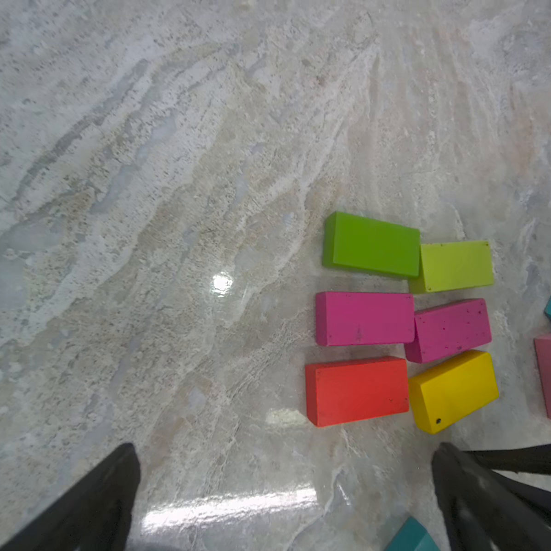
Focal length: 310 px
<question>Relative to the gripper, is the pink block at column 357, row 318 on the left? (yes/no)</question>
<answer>No</answer>
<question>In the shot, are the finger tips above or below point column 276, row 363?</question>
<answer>Below</answer>
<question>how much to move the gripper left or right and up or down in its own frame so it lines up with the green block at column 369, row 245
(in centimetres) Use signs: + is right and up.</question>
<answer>4.9, 2.2</answer>
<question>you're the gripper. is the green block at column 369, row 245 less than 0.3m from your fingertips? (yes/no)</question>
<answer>Yes</answer>
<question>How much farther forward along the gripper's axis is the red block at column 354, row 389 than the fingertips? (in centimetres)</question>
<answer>6.7</answer>
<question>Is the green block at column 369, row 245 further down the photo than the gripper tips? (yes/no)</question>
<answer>No</answer>
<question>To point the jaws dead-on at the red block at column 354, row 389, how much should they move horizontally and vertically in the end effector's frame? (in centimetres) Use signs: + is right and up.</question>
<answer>3.8, -4.2</answer>
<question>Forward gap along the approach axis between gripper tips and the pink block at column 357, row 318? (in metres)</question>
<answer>0.087</answer>
